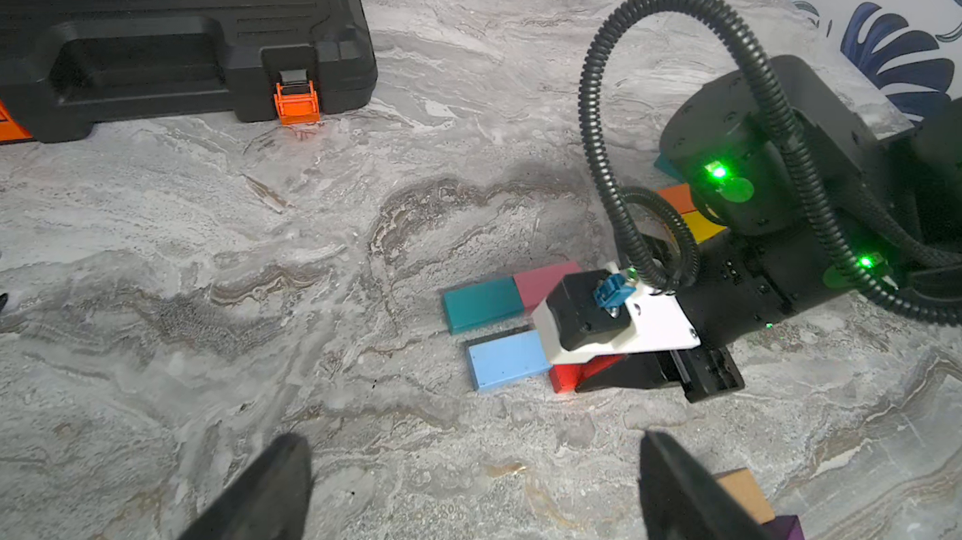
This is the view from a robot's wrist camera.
To center the black case seen at (x=93, y=43) on the gripper's axis, what sideways and vertical motion is required?
a) right by 30.8 cm and up by 2.9 cm b) left by 30.8 cm and up by 2.9 cm c) left by 30.8 cm and down by 2.9 cm d) right by 30.8 cm and down by 2.9 cm
b) left by 30.8 cm and up by 2.9 cm
How much left-right adjustment before the fingers are lined up with the pink block seen at (x=534, y=281)?
a) right by 4.8 cm b) left by 4.8 cm
a) right by 4.8 cm
Forward gap along the gripper's axis between gripper tips and the black case seen at (x=93, y=43)?
a) 132.0 cm b) 64.9 cm c) 15.7 cm d) 31.9 cm
d) 31.9 cm
Find the depth of the blue block seen at (x=479, y=304).
a) 22.1 cm b) 35.8 cm
b) 35.8 cm
